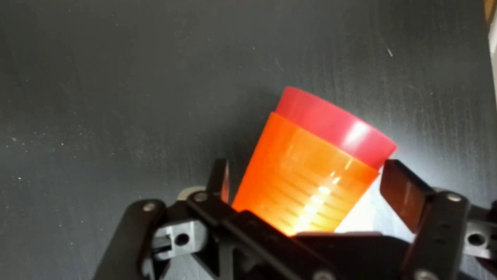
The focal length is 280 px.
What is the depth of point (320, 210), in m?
0.143
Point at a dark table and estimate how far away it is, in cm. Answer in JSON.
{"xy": [117, 97], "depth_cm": 21.7}
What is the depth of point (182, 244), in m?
0.114
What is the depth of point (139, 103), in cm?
21.7
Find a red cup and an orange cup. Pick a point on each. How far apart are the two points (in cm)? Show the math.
Red cup: at (341, 128), depth ≈ 13.7 cm
Orange cup: at (306, 171), depth ≈ 14.1 cm
Offset in the image plane ≈ 2.6 cm
Depth offset = 14.1 - 13.7 = 0.4 cm
Distance = √(offset in the image plane² + depth offset²) = √(2.6² + 0.4²) = 2.6 cm
